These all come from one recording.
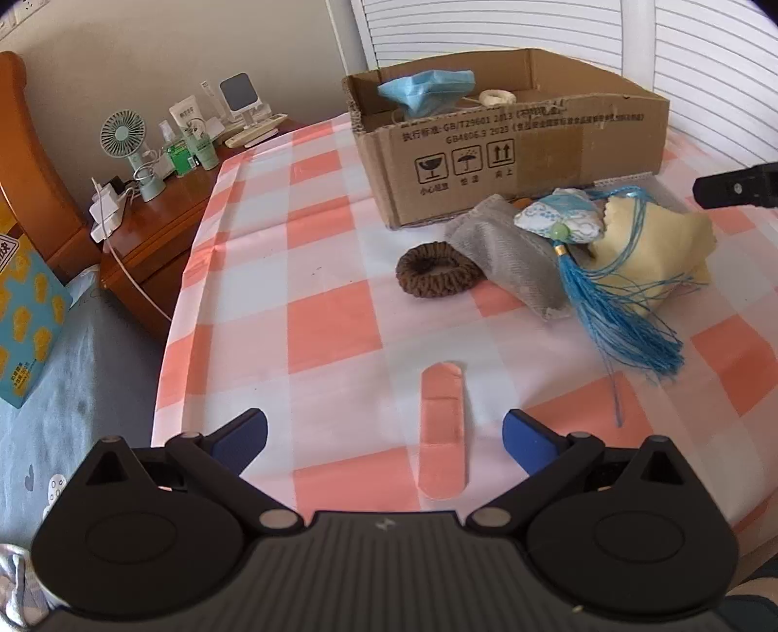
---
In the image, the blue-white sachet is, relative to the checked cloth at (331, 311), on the right.
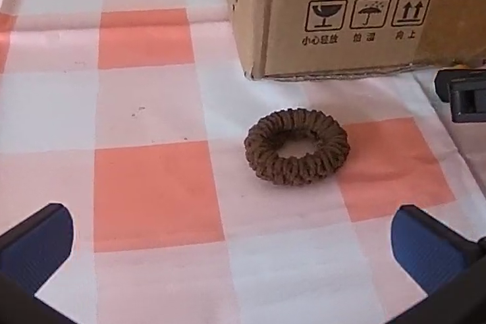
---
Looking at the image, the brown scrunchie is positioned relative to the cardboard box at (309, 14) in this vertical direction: down.
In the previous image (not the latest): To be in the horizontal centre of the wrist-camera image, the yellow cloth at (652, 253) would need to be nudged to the left.
